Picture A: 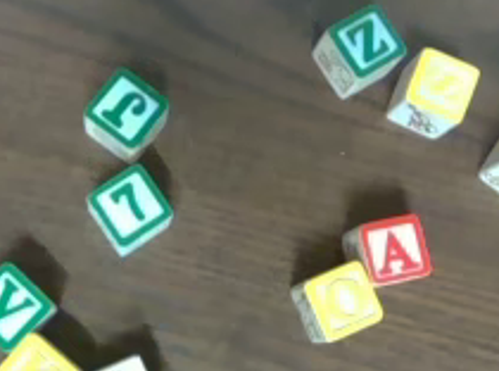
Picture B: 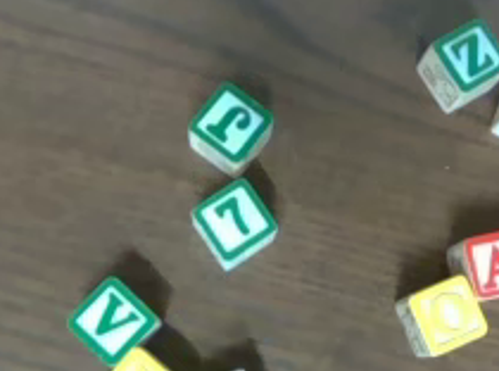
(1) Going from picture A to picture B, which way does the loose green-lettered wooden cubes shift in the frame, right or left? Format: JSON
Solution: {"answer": "right"}
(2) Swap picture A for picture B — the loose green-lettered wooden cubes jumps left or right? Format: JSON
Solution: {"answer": "right"}
